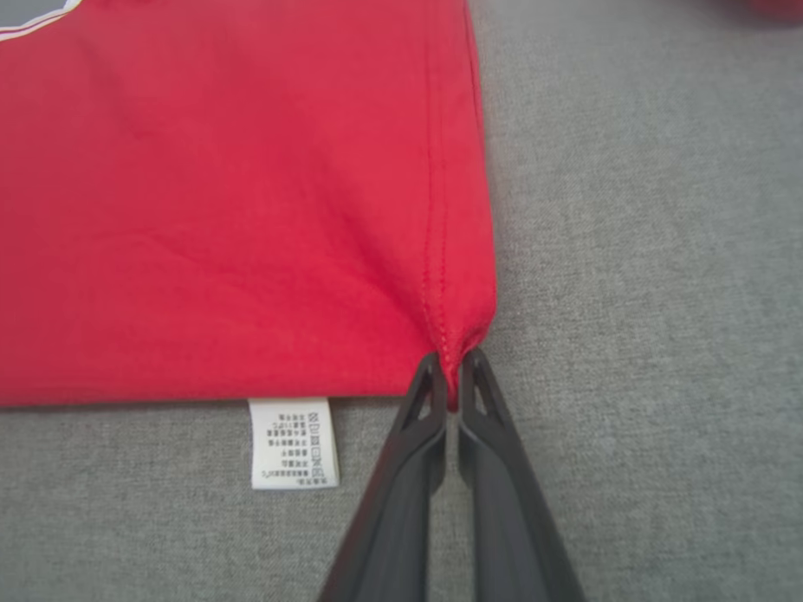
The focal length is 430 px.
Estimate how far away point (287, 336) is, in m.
0.125
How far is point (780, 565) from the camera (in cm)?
8.8
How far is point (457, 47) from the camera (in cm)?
15.8
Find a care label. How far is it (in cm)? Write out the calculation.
Pixel: (293, 443)
Opposite edges: (292, 400), (295, 489)
Span in the image = sqrt((295 - 292)**2 + (489 - 400)**2) = 89 px
Actual span ~ 2.3 cm
Depth = focal length * actual span / span in the image = 430 * 2.3 / 89 = 11.1 cm
